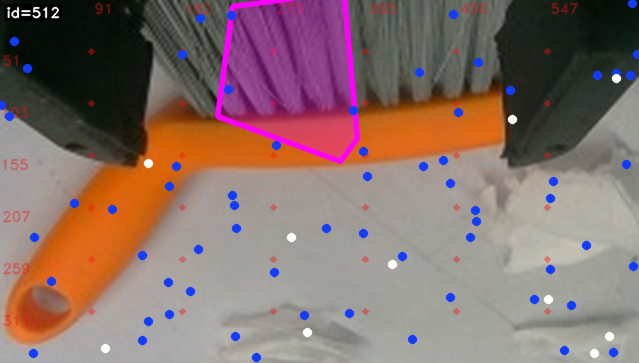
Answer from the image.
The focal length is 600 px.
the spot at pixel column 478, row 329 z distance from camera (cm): 20.9
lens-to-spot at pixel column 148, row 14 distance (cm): 14.5
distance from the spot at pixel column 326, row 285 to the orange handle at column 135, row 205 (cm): 6.8
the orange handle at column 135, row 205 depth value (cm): 17.7
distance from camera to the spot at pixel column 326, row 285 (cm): 20.5
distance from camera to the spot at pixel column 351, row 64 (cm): 14.6
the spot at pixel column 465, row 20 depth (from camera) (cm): 13.7
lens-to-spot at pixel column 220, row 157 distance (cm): 16.2
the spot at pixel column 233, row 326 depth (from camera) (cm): 21.6
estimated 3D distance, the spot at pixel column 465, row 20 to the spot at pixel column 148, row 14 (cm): 7.6
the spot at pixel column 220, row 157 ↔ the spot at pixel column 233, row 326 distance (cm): 7.9
